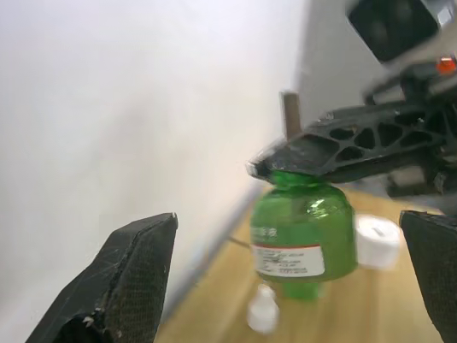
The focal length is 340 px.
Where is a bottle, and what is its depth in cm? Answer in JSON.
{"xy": [299, 239], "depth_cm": 13.2}
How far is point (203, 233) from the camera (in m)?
0.366
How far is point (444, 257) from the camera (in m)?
0.080
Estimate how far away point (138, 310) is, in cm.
7.2
